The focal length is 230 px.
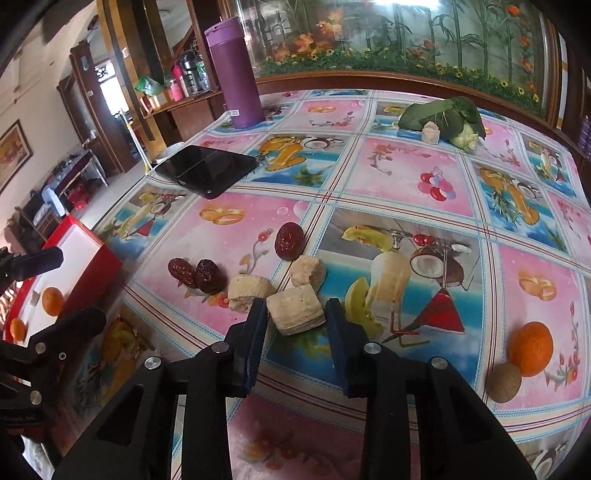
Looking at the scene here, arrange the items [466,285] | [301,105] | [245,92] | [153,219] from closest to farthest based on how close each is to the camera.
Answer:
[466,285] → [153,219] → [245,92] → [301,105]

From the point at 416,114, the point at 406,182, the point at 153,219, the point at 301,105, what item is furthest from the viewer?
the point at 301,105

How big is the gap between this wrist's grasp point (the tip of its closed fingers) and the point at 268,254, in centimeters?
5.0

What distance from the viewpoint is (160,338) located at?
13.1 centimetres

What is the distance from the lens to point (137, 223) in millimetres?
233

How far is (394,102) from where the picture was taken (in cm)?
31.8

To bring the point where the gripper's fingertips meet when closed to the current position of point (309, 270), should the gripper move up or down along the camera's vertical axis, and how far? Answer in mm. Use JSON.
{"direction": "up", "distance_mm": 24}

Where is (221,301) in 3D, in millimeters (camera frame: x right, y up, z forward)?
(-49, -37, 145)

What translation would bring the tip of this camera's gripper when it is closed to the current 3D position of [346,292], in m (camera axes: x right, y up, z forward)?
(0.031, 0.008, 0.005)

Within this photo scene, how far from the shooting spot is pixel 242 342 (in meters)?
0.08

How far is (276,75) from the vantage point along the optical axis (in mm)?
1022

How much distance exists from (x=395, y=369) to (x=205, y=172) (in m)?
0.27

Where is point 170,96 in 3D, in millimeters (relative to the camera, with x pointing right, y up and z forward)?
(-991, 1199, 1320)

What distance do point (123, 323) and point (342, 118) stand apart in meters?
0.40

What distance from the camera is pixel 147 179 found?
29.2 cm

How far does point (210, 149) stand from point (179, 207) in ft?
0.37

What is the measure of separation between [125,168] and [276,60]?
3.06 meters

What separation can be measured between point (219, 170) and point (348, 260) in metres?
0.19

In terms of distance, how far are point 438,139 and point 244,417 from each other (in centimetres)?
34.7

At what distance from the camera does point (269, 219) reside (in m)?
0.19

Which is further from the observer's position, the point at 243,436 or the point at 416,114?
the point at 416,114

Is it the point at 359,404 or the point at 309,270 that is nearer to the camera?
the point at 359,404

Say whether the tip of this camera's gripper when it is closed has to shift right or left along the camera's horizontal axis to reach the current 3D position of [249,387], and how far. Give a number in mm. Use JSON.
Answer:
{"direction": "left", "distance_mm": 17}

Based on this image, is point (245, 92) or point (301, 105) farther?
point (301, 105)

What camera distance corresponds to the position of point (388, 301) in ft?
0.41

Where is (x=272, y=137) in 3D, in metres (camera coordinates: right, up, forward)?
(-0.032, 0.162, 0.309)

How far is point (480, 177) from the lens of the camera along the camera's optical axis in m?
0.18
